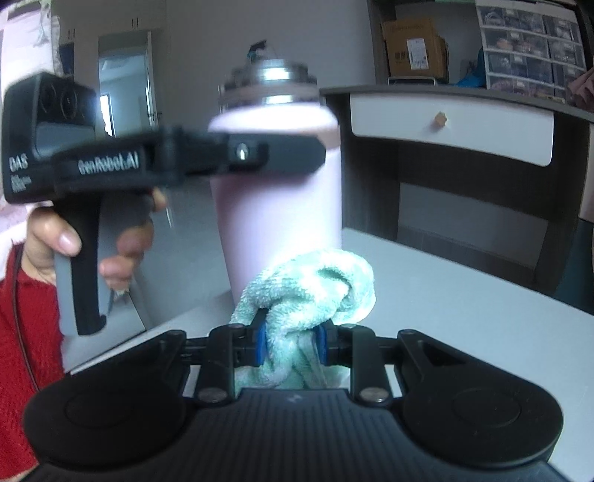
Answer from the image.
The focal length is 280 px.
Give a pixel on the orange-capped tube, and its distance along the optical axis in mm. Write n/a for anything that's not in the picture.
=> n/a
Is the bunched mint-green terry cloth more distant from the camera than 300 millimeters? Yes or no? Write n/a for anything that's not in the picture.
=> No.
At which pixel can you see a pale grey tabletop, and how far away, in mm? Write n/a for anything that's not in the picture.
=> (464,315), 219 millimeters
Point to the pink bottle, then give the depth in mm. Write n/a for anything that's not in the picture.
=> (277,208), 140 millimeters
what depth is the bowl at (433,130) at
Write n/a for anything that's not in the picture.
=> n/a
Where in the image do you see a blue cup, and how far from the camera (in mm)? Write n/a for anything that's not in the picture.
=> n/a
